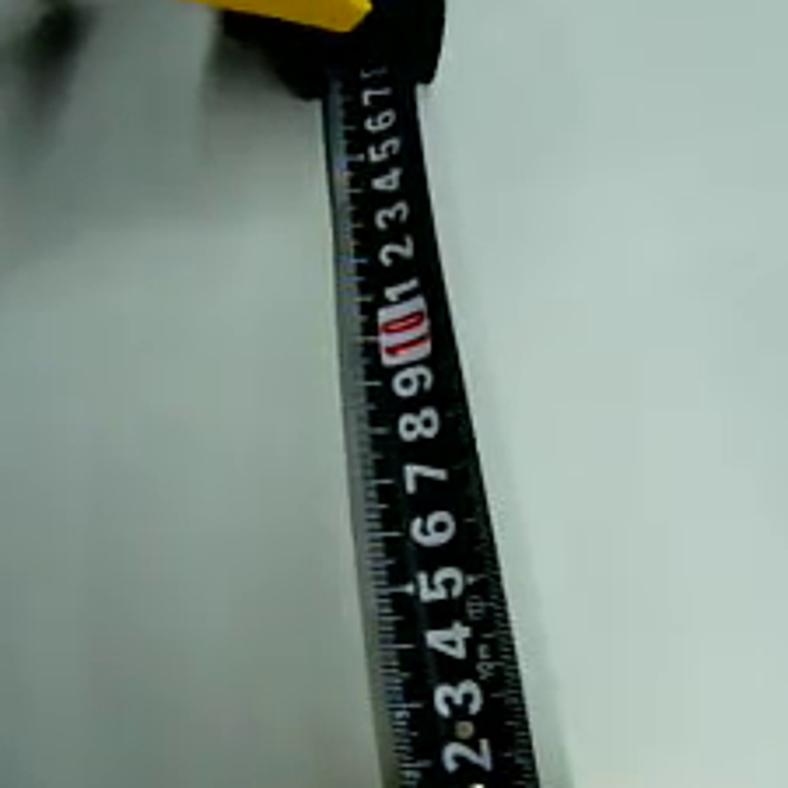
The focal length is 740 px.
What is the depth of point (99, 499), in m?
0.142
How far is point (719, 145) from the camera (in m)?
0.167
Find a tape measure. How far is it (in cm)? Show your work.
Pixel: (443, 639)
Endpoints: (355, 487), (476, 466)
Span in the image = sqrt((476 - 355)^2 + (487 - 466)^2) = 123 px
Real span ≈ 2.1 cm
Depth = focal length * real span / span in the image = 740 * 2.1 / 123 = 12.6 cm
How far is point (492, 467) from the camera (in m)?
0.143
